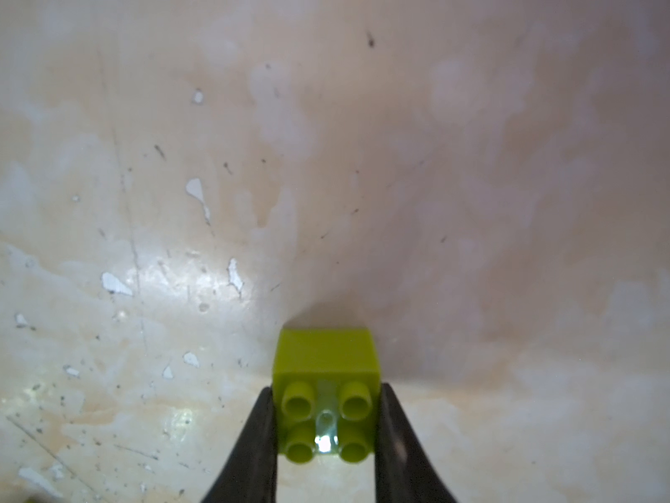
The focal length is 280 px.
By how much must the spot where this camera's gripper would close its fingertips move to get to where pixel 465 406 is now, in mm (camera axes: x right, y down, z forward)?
(54, 8, 17)

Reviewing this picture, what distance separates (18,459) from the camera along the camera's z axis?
0.116 metres

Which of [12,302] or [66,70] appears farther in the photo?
[12,302]

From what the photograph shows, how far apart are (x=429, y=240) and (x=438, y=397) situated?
0.060 m

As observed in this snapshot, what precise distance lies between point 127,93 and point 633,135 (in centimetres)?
14.3

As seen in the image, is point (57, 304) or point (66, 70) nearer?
point (66, 70)

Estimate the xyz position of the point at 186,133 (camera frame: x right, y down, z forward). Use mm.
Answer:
(-42, -31, 77)

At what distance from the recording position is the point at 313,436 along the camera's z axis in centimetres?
8.5

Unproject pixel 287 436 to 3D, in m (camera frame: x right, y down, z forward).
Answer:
(-0.015, 0.051, 0.085)

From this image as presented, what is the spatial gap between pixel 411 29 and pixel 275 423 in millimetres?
109

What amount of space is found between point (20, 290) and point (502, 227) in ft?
0.527

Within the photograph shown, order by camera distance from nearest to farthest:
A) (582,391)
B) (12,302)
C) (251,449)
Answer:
(251,449) < (12,302) < (582,391)

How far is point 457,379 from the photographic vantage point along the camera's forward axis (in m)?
0.109

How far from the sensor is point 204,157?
8.0 centimetres

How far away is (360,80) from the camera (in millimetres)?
75

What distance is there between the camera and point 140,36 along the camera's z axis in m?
0.069

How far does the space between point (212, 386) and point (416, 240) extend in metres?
0.090

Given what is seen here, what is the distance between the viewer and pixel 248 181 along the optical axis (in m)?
0.082

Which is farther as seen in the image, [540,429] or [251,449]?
[540,429]

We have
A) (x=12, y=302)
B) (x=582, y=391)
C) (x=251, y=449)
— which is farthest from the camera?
(x=582, y=391)

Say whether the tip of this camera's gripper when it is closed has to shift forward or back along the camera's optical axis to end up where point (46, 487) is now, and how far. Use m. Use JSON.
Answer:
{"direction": "forward", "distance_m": 0.024}

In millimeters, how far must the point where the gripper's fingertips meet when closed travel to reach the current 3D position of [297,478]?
53

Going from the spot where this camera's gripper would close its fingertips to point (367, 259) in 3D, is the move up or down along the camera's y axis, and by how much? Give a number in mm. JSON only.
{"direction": "up", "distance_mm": 45}

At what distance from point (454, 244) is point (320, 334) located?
52 millimetres

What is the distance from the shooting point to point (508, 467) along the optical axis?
0.125m

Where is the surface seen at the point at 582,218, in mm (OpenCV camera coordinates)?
(76, -10, 90)

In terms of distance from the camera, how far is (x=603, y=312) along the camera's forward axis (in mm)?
102
